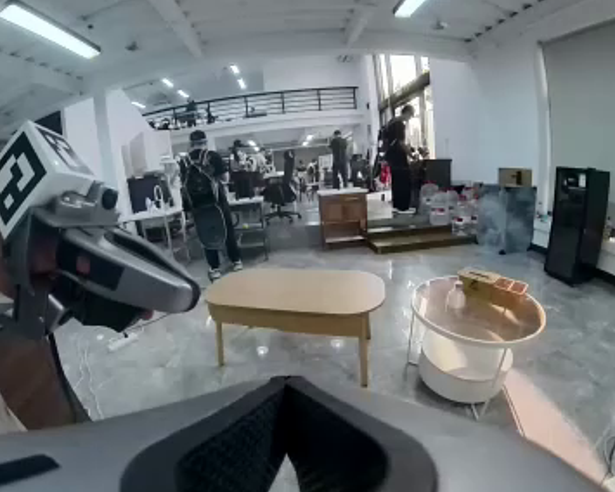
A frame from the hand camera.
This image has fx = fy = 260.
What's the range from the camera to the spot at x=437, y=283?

About 1.38 m from the camera.

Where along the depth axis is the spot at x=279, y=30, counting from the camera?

Looks like 2.91 m.

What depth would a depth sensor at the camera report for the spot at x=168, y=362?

Looks like 1.53 m.

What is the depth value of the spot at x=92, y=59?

Around 2.43 m.

